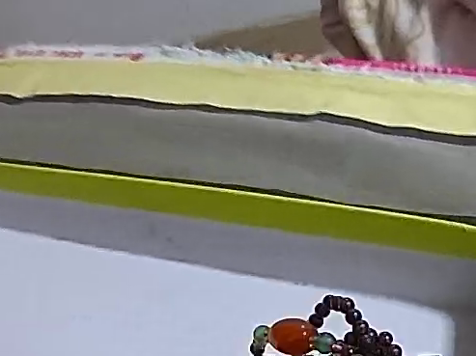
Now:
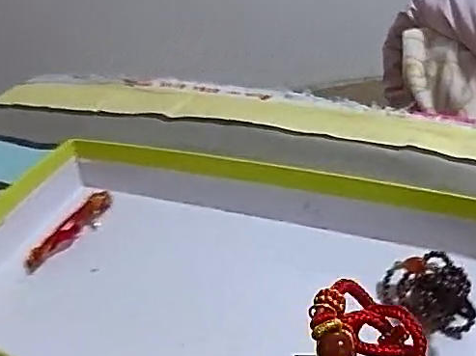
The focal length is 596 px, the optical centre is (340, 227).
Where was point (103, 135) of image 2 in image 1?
out of view
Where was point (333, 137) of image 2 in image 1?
[215, 108]
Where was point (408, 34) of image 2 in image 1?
out of view
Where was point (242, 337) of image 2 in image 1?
out of view
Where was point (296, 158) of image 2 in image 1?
[161, 146]
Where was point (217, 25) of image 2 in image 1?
out of view
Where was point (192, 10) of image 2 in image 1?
out of view
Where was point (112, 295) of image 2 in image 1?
out of view
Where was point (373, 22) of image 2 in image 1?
out of view
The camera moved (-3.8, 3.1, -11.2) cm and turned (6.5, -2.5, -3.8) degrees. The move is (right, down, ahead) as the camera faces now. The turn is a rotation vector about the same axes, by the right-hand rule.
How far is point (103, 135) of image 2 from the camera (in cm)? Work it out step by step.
Match in image 1: out of view, so can't triangulate
Estimated depth ≈ 40.1 cm
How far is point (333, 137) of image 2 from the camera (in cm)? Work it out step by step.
Match in image 1: (215, 108)
Lens distortion: small
Without the rotation = (215, 108) rotated by (-6.5, 2.5, 3.8) degrees = (249, 171)
Parallax in x = 249 - 333 = -84 px
Pixels from centre = 249 - 340 = -91 px
Depth = (focal length · move right - pixels from centre · move ahead) / parallax = (596 · (-3.8) - (-91) · (-11.2)) / (-84) = (-2264.8 - 1019.2) / (-84) = -3284 / (-84) = 39.1 cm
